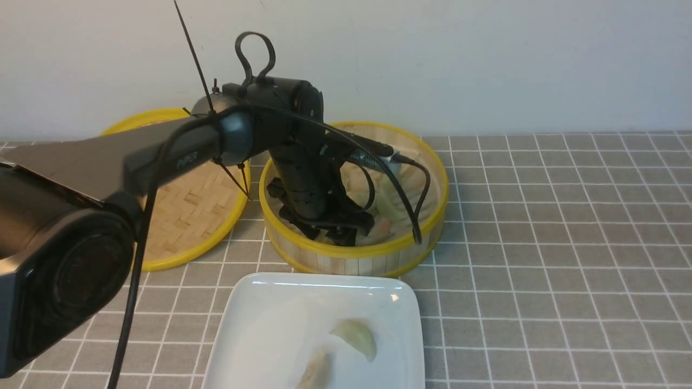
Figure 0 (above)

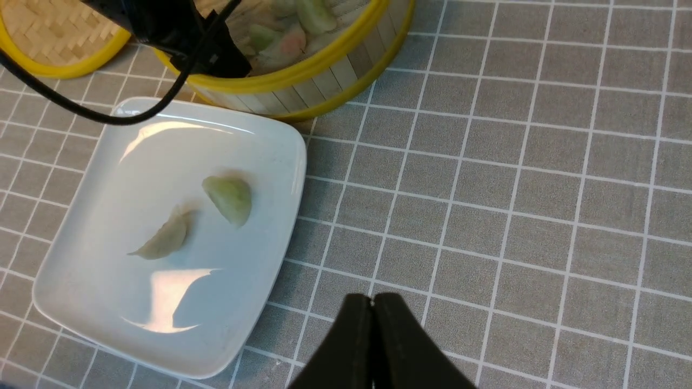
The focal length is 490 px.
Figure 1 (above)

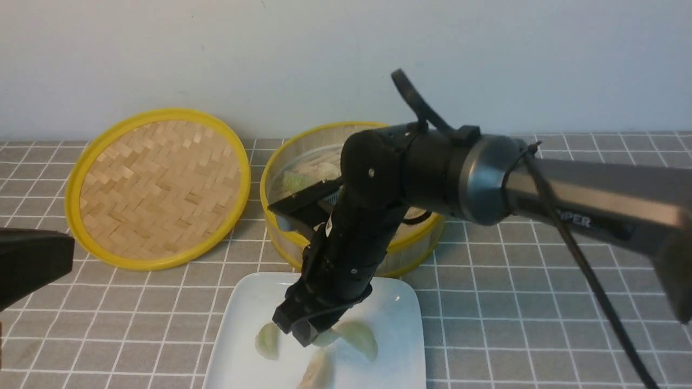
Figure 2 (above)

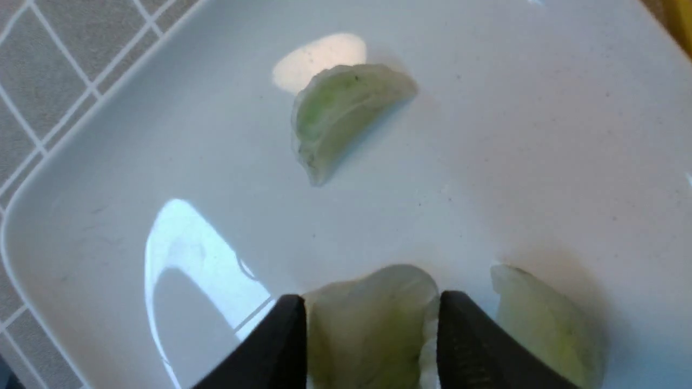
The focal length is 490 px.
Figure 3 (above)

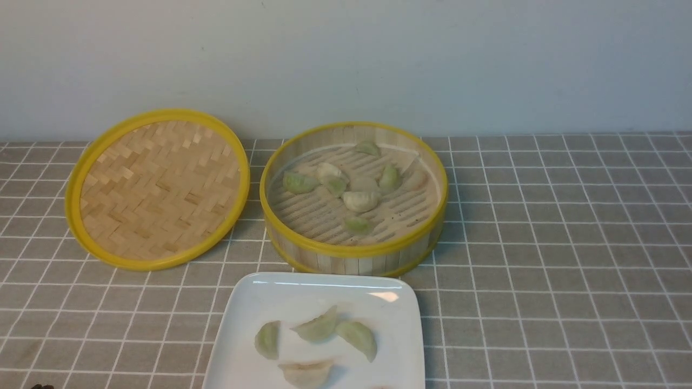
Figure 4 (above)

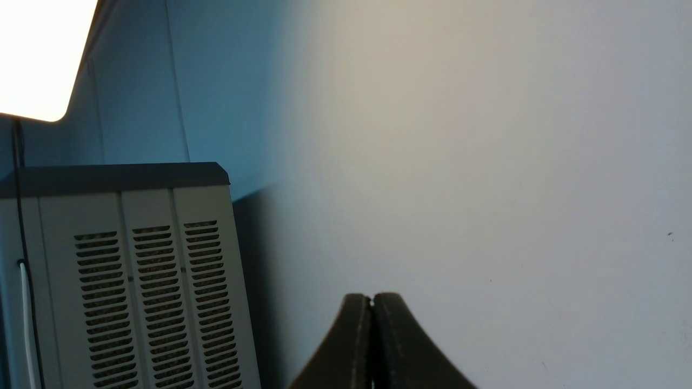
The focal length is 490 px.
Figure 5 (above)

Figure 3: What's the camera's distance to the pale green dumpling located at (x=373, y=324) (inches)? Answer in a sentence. In camera coordinates, the pale green dumpling located at (x=373, y=324) has a depth of 4.3 inches.
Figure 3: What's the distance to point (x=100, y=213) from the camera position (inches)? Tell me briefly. Judging by eye, point (x=100, y=213) is 8.0 inches from the camera.
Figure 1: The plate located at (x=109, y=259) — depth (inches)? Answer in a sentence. From the lens, the plate located at (x=109, y=259) is about 18.7 inches away.
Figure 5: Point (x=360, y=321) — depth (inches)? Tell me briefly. The photo places point (x=360, y=321) at a depth of 3.9 inches.
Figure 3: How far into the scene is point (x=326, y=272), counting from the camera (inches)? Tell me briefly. The distance from the camera to point (x=326, y=272) is 7.1 inches.
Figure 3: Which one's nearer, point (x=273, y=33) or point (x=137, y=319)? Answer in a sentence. Weighing point (x=273, y=33) against point (x=137, y=319) for camera distance, the nearer is point (x=273, y=33).
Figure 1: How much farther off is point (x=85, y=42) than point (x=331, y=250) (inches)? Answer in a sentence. With point (x=331, y=250) set to zero depth, point (x=85, y=42) sits at 5.9 inches.
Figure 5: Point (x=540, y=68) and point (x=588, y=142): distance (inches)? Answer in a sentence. A string stretched from point (x=540, y=68) to point (x=588, y=142) would measure 4.2 inches.
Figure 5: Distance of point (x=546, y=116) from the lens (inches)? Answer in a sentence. From where the picture was taken, point (x=546, y=116) is about 23.9 inches away.
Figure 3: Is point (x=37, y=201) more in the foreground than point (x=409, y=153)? No
